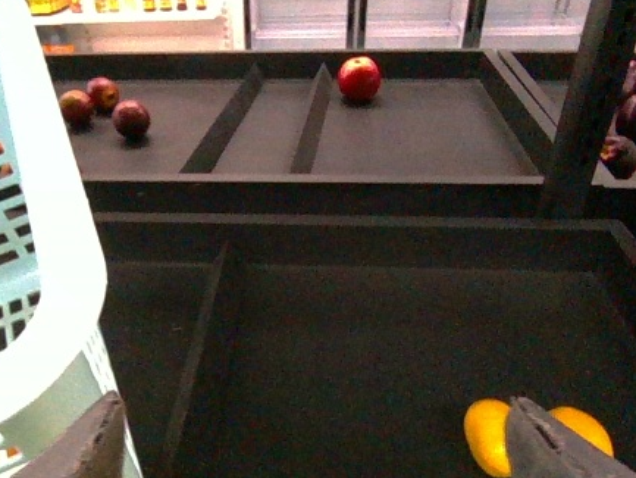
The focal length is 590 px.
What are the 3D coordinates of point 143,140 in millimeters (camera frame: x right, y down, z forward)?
(-339, -190, 1123)

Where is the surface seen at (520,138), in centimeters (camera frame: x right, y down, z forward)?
(37.6, -18.4, 114.7)

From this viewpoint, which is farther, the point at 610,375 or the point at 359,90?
the point at 359,90

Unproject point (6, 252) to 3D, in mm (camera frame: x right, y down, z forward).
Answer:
(-205, 8, 367)

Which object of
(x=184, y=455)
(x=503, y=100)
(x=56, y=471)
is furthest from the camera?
(x=503, y=100)

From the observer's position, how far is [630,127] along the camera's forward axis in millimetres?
1143

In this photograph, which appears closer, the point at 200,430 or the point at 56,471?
the point at 56,471

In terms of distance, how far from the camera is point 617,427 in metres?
0.622

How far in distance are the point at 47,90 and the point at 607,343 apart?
2.336 ft

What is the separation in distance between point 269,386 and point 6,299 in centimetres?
34.9

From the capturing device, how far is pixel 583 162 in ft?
2.649

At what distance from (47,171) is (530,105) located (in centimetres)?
110.0

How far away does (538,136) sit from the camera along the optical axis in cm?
106.7

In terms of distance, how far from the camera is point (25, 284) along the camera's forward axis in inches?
14.81

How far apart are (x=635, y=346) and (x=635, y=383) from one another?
0.066 meters

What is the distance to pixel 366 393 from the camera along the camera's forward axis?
2.156 ft

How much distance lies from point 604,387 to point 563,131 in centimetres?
32.9

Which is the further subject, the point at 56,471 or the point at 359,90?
the point at 359,90

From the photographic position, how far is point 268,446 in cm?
59.1

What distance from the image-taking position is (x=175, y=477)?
0.488 meters

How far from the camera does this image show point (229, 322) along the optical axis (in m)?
0.714

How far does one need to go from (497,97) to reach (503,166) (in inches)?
11.66

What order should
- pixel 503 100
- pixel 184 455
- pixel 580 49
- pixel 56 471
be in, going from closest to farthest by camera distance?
pixel 56 471, pixel 184 455, pixel 580 49, pixel 503 100
